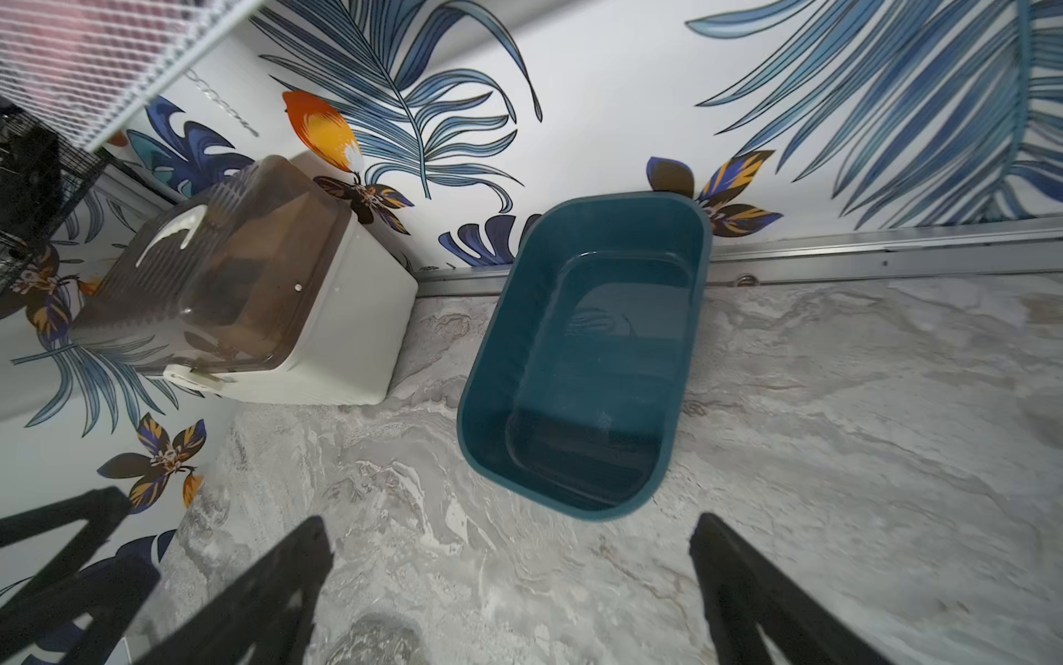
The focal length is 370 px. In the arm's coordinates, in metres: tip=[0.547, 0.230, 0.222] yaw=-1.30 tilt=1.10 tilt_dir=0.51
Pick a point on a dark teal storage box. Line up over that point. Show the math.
Dark teal storage box: pixel (577, 377)
Going straight down, the gripper lands at: (649, 570)
Error right in the picture ~ -0.038 m
Error up in the picture ~ 0.141 m
Picture right, in the arm's axes = (cos(yaw), sin(yaw)) = (cos(-1.30), sin(-1.30)) = (0.267, -0.964)
Picture up, in the arm's axes = (-sin(yaw), cos(yaw)) = (0.964, 0.267)
Move = error right * picture right + error up * picture up = -0.038 * (0.267, -0.964) + 0.141 * (0.964, 0.267) = (0.126, 0.074) m
Goal = tip + move = (0.547, 0.230) + (0.126, 0.074) = (0.673, 0.304) m
Distance to move = sqrt(0.126**2 + 0.074**2) = 0.146 m
Lined up before the move (within 0.02 m)? 0.146 >= 0.02, so no
